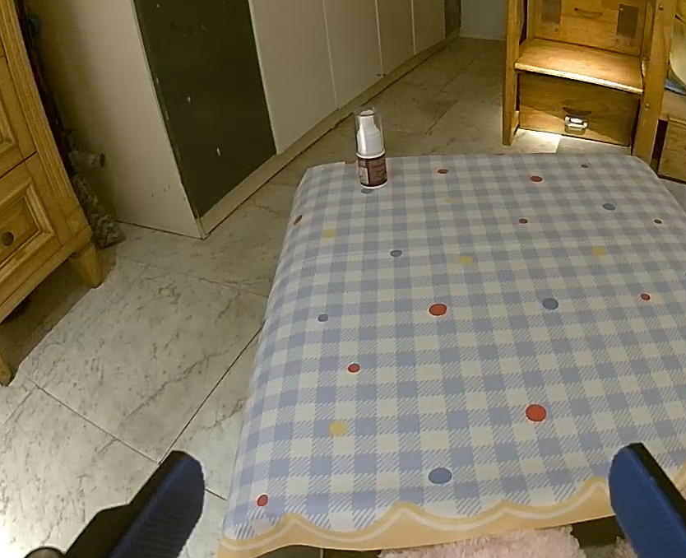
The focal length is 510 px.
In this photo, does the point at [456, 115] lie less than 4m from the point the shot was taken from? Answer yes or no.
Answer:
Yes
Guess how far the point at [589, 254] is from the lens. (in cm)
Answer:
45.7cm
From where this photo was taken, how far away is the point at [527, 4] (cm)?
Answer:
153.7cm
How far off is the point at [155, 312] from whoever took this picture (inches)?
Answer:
45.5in
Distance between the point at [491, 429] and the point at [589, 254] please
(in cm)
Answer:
23.1cm
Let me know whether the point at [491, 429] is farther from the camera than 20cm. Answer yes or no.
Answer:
Yes
